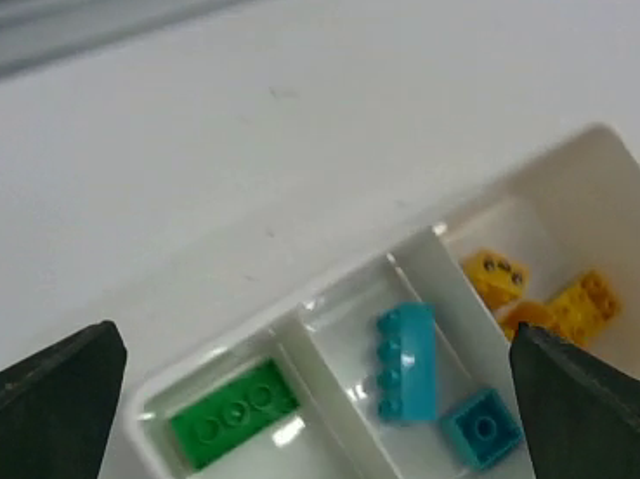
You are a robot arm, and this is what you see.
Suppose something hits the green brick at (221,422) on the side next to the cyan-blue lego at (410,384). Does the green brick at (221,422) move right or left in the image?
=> left
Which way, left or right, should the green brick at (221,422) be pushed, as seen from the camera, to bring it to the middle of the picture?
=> right
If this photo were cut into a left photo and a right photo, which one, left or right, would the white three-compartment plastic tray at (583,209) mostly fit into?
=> right
